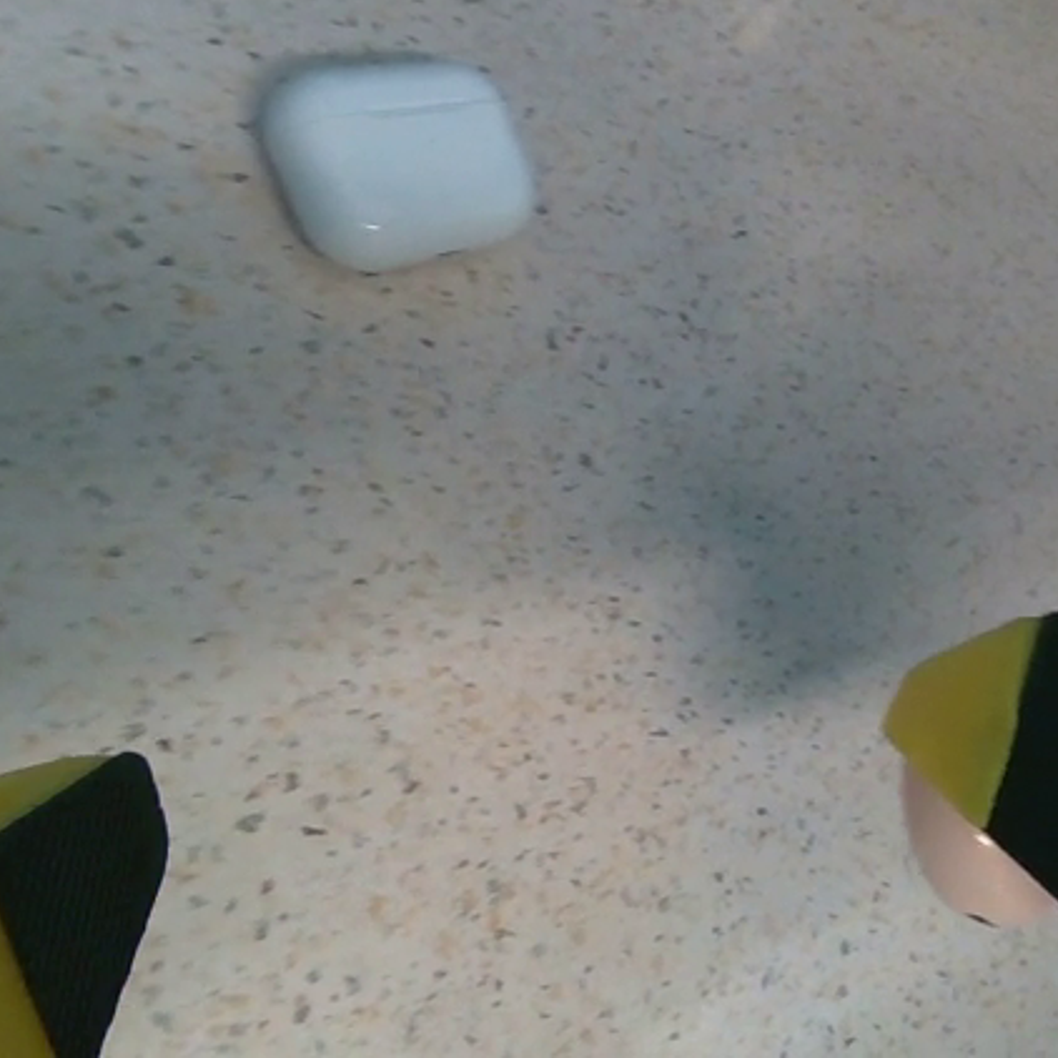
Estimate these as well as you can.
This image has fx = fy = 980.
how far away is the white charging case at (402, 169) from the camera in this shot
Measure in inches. 8.2 inches
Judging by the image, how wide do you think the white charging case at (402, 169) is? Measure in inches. 2.2 inches
